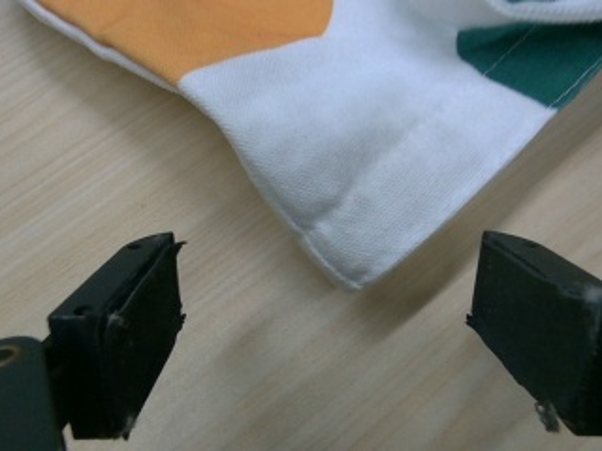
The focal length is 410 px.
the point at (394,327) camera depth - 4.7 inches
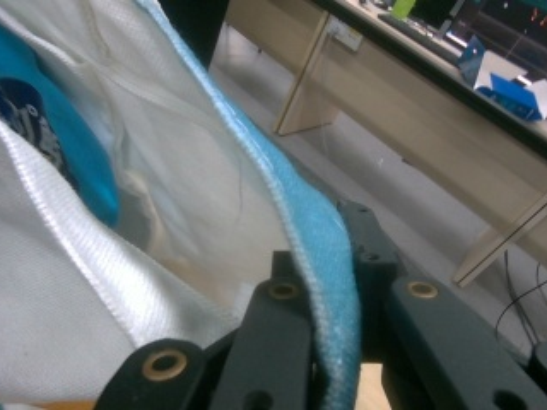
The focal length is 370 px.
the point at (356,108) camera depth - 70.2 inches
